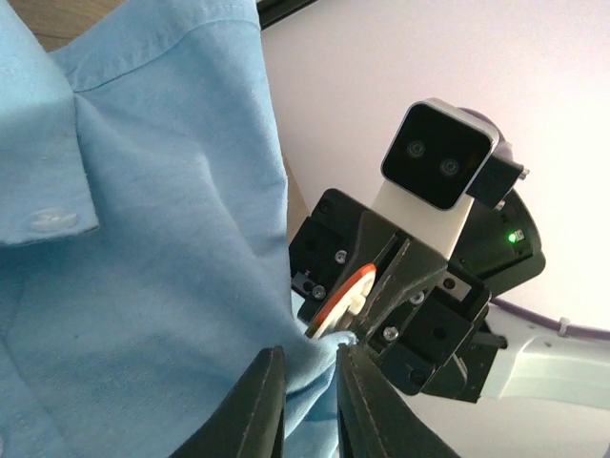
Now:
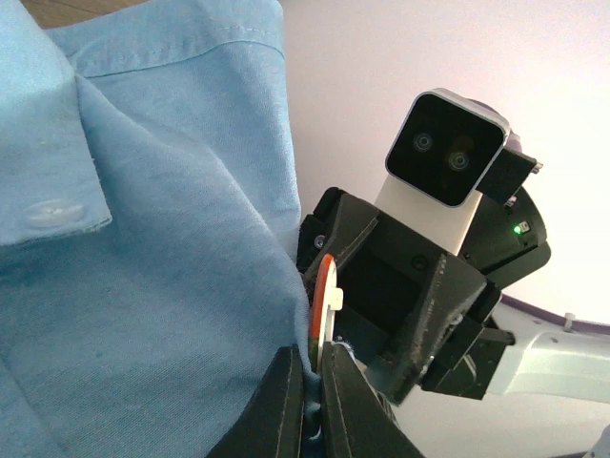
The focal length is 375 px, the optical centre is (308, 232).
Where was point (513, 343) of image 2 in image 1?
[505, 346]
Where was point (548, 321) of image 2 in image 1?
[543, 325]
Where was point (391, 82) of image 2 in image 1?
[393, 89]
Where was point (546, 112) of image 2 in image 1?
[547, 118]
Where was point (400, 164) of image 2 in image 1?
moved
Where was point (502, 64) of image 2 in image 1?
[503, 71]
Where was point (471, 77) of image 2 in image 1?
[472, 84]
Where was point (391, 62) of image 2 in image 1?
[393, 69]
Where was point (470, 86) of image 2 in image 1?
[471, 93]
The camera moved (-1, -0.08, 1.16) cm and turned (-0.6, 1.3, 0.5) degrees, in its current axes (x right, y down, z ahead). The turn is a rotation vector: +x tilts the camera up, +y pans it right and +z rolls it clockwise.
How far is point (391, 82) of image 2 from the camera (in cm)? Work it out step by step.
Same point in image 1: (393, 89)
Lens distortion: small
Without the rotation = (393, 89) rotated by (0.6, -1.3, -0.5) degrees = (383, 84)
Parallax in x = 383 - 391 = -8 px, too small to triangulate
Depth ≈ 58.3 cm
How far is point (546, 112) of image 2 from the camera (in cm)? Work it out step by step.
Same point in image 1: (547, 118)
Lens distortion: small
Without the rotation = (547, 118) rotated by (0.6, -1.3, -0.5) degrees = (535, 113)
Parallax in x = 535 - 546 = -11 px
Pixels from centre = 535 - 308 = 227 px
Depth = (focal length * move right - pixels from centre * move ahead) / parallax = (375 * (-1) - 227 * 1.16) / (-11) = (-375 - 263.32) / (-11) = -638.32 / (-11) = 58.0 cm
